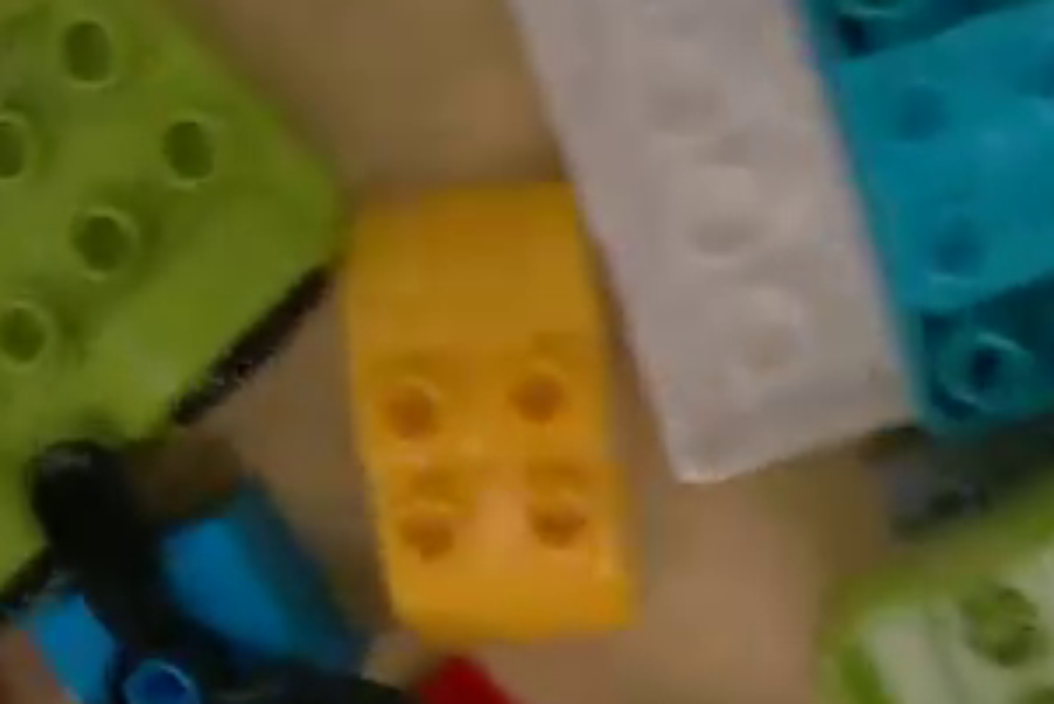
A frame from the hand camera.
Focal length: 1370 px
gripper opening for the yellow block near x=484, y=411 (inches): 1.3
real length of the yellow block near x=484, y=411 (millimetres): 62
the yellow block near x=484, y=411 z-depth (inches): 6.9
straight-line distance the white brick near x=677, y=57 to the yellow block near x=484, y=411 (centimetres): 5.1
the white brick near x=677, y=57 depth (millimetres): 172
